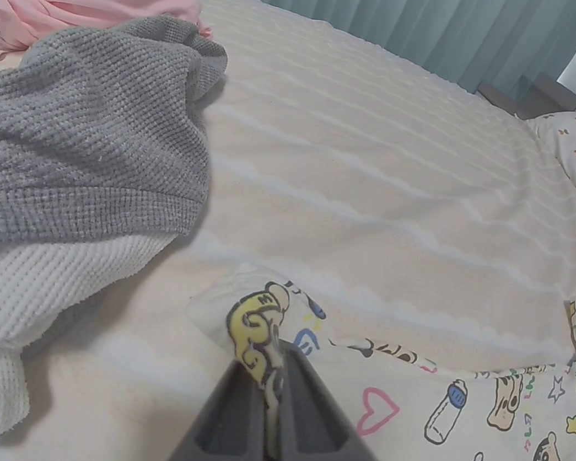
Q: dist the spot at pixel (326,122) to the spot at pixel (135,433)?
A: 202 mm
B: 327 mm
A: B: 327 mm
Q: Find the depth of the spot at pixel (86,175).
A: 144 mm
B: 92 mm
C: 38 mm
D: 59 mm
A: B: 92 mm
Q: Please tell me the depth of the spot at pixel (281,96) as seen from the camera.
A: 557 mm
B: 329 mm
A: B: 329 mm
